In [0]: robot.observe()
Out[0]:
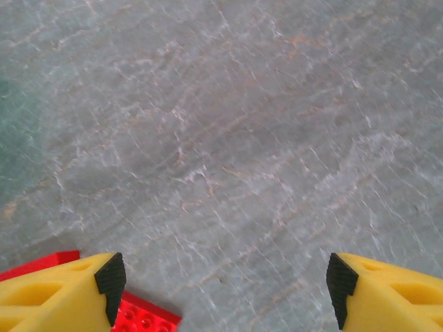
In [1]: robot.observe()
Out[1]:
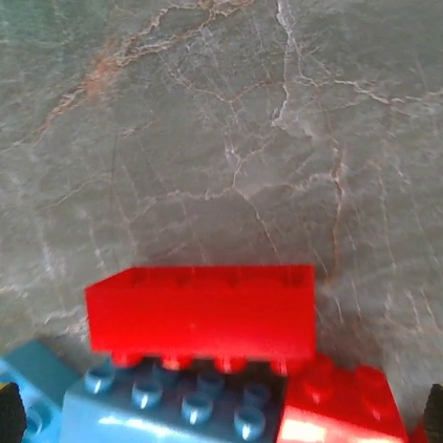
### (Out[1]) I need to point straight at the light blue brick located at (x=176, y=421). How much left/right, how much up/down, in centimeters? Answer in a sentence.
Shift 1.3 cm to the left and 2.4 cm down.

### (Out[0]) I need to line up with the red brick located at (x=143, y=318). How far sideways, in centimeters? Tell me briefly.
About 6.9 cm to the left, I think.

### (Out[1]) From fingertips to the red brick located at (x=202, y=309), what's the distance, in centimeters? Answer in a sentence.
It measures 2.5 cm.

